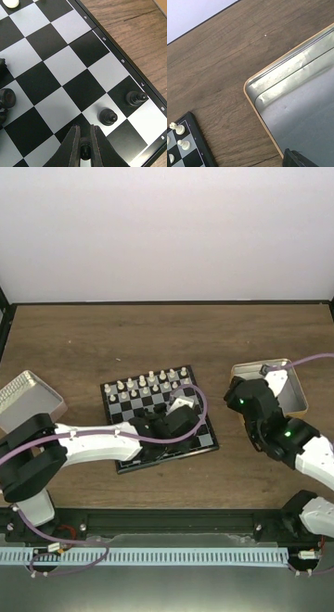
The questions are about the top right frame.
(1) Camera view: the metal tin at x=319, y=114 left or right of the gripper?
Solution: right
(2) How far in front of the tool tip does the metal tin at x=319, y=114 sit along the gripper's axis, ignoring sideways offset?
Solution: 156 millimetres
